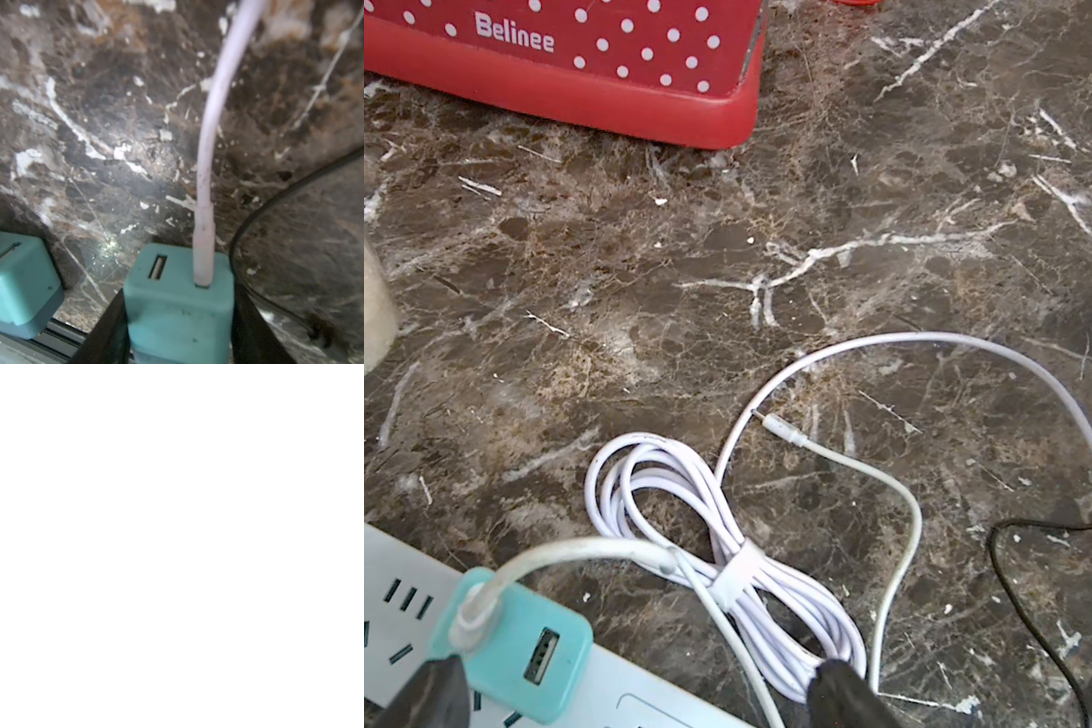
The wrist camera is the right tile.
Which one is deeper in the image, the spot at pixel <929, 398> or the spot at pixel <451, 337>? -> Looks like the spot at pixel <929, 398>.
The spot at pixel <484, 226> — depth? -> The camera is 289 millimeters from the spot at pixel <484, 226>.
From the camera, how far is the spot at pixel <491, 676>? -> Depth: 136 millimeters.
